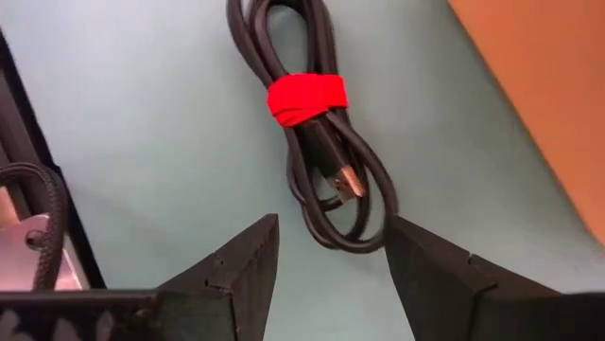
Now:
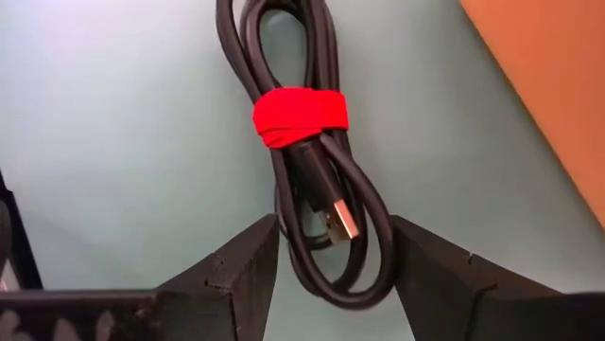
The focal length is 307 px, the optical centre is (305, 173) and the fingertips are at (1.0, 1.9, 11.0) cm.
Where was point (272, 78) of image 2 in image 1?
[280, 65]
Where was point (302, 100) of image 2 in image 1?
[309, 84]
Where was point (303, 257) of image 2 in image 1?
[315, 216]
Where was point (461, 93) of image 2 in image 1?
[446, 78]
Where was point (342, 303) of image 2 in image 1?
[353, 249]
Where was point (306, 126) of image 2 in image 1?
[314, 106]
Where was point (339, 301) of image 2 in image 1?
[350, 247]
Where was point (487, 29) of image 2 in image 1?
[472, 25]
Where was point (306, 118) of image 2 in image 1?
[314, 100]
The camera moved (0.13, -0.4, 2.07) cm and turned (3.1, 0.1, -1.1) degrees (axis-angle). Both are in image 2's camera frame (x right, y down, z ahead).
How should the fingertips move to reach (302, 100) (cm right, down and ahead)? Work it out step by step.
In image 1: (309, 84)
Lens distortion: small
Corrected for the turn = (309, 84) rotated by (-3.1, -0.1, 1.1) degrees = (310, 102)
Parallax in x = 310 - 302 = 8 px, too small to triangulate
Estimated depth: about 9.8 cm
Right of the camera = (x - centre x) * depth / focal length = (302 - 305) * 9.8 / 307 = -0.1 cm
Down from the camera = (y - centre y) * depth / focal length = (100 - 173) * 9.8 / 307 = -2.3 cm
From the fingertips = (right, down, depth) - fingertips = (-0.1, -2.3, 9.8) - (1.0, 1.9, 11.0) = (-1.1, -4.2, -1.2) cm
If I closed now, would that point be between the fingertips? no
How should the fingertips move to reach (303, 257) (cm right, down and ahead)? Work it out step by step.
In image 1: (315, 216)
Lens distortion: small
Corrected for the turn = (315, 216) rotated by (-3.1, -0.1, 1.1) degrees = (314, 233)
Parallax in y = 233 - 257 = -24 px
Pixels from centre = 233 - 173 = 60 px
Depth = (focal length * move down - pixels from centre * move ahead) / parallax = (307 * (-0.4) - 60 * 2.07) / (-24) = (-122.8 - 124.2) / (-24) = -247 / (-24) = 10.3 cm
Right of the camera = (x - centre x) * depth / focal length = (303 - 305) * 10.3 / 307 = -0.1 cm
Down from the camera = (y - centre y) * depth / focal length = (257 - 173) * 10.3 / 307 = 2.8 cm
From the fingertips = (right, down, depth) - fingertips = (-0.1, 2.8, 10.3) - (1.0, 1.9, 11.0) = (-1.1, 0.9, -0.7) cm
If I closed now, would that point be between the fingertips? yes
